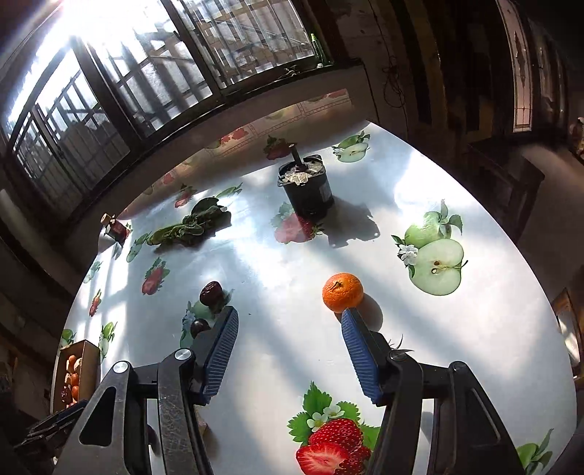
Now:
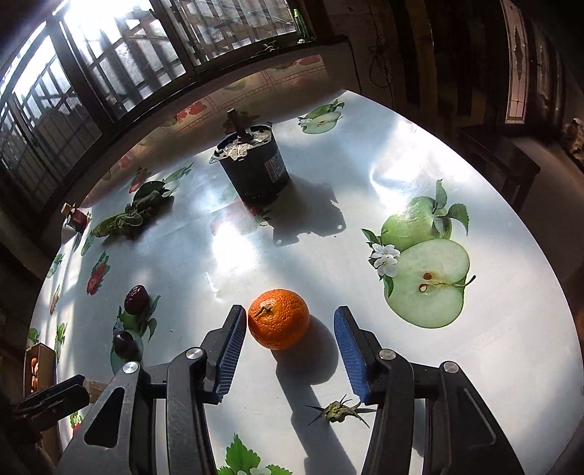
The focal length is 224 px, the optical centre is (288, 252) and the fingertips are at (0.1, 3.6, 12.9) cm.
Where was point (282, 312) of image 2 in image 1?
[348, 285]
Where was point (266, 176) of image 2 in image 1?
[319, 197]
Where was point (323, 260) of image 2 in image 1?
[366, 257]
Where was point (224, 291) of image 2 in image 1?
[295, 282]
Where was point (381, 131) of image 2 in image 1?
[400, 161]
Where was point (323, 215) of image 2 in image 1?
[363, 226]
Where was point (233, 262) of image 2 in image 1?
[299, 261]
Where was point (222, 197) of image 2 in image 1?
[279, 213]
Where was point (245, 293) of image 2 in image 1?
[312, 282]
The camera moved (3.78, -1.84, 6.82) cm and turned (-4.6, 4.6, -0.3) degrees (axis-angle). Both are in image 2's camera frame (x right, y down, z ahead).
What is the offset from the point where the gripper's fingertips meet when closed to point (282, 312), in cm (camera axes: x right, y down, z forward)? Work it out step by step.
In image 1: (348, 285)
Lens distortion: small
Without the rotation = (348, 285) rotated by (4.6, -4.6, 0.3) degrees = (329, 267)
Parallax in x = 329 - 282 = 47 px
Pixels from centre = 329 - 288 = 41 px
Depth = (focal length * move right - pixels from centre * move ahead) / parallax = (224 * 3.78 - 41 * 6.82) / 47 = (846.72 - 279.62) / 47 = 567.1 / 47 = 12.1 cm
Right of the camera = (x - centre x) * depth / focal length = (282 - 288) * 12.1 / 224 = -0.3 cm
Down from the camera = (y - centre y) * depth / focal length = (312 - 252) * 12.1 / 224 = 3.2 cm
From the fingertips = (right, down, depth) - fingertips = (-0.3, 3.2, 12.1) - (0.1, 3.6, 12.9) = (-0.4, -0.4, -0.8) cm
Is that point where the fingertips would close? yes
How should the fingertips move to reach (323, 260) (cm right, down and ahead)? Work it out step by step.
In image 1: (366, 257)
Lens distortion: too large to triangulate
Depth by eye: about 15.8 cm
Right of the camera = (x - centre x) * depth / focal length = (323 - 288) * 15.8 / 224 = 2.5 cm
Down from the camera = (y - centre y) * depth / focal length = (260 - 252) * 15.8 / 224 = 0.6 cm
From the fingertips = (right, down, depth) - fingertips = (2.5, 0.6, 15.8) - (0.1, 3.6, 12.9) = (2.4, -3.0, 2.9) cm
Is that point where the fingertips would close? no
